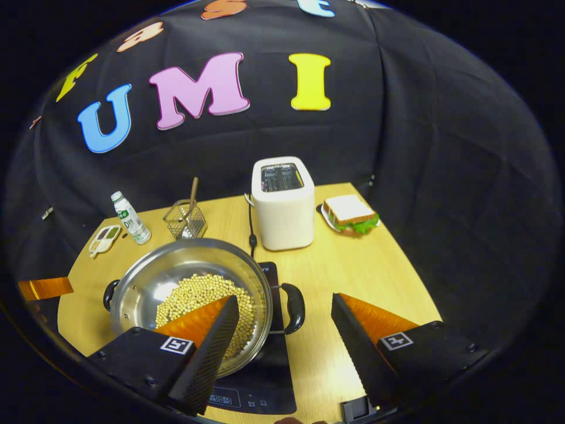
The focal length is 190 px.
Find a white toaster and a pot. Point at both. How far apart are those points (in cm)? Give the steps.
White toaster: at (282, 181), depth ≈ 37.9 cm
Pot: at (201, 257), depth ≈ 30.1 cm
Gap in the image plane ≈ 21.4 cm
Depth gap = 37.9 − 30.1 = 7.8 cm
Total distance = √(gap in the image plane² + depth gap²) = √(21.4² + 7.8²) = 22.8 cm
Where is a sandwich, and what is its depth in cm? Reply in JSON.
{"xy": [348, 212], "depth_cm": 42.4}
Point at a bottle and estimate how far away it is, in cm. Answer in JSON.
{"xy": [125, 212], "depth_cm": 41.3}
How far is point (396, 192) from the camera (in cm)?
75.2
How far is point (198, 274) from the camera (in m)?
0.300
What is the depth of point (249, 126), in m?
0.627
